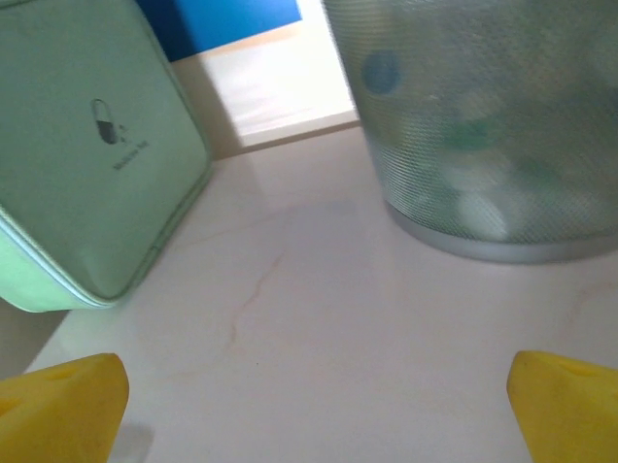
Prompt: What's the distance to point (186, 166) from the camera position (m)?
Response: 0.433 metres.

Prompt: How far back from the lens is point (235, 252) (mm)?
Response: 342 millimetres.

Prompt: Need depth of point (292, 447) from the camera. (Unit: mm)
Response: 194 millimetres.

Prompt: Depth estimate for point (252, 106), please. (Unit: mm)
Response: 509 millimetres.

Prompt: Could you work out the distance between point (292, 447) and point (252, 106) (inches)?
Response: 16.7 inches.

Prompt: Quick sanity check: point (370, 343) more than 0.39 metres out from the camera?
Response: No.

